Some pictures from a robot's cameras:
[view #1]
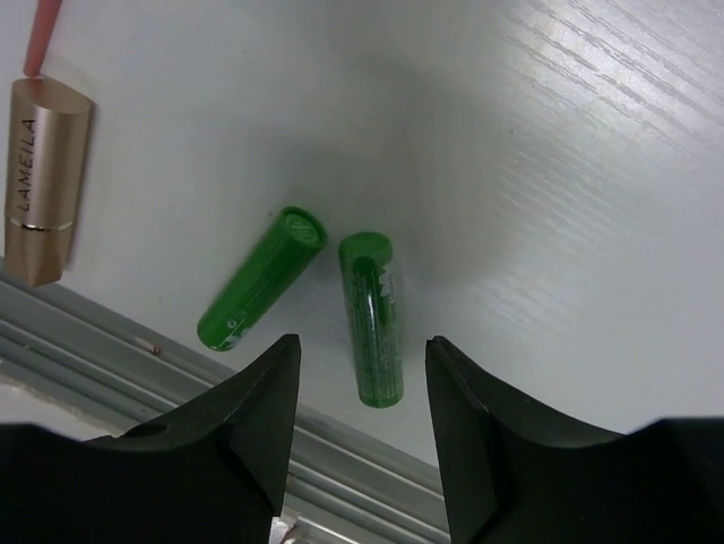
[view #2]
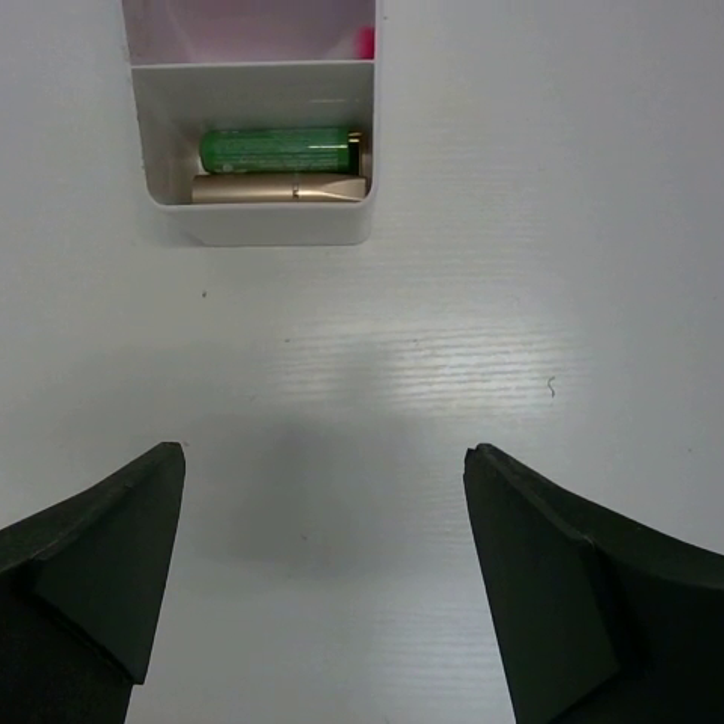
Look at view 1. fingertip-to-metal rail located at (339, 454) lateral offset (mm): 12 to the left
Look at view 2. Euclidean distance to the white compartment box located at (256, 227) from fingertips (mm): 151
